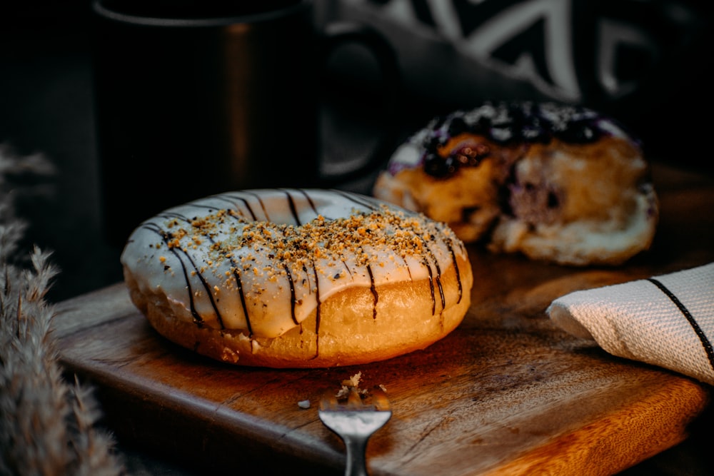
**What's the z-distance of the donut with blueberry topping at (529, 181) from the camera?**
roughly 43.9 cm

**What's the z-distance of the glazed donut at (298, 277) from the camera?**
roughly 35.5 cm

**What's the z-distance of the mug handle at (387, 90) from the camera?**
roughly 46.4 cm

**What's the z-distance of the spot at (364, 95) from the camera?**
roughly 59.9 cm

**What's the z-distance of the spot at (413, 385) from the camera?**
roughly 35.7 cm

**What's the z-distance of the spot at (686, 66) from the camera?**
roughly 52.1 cm

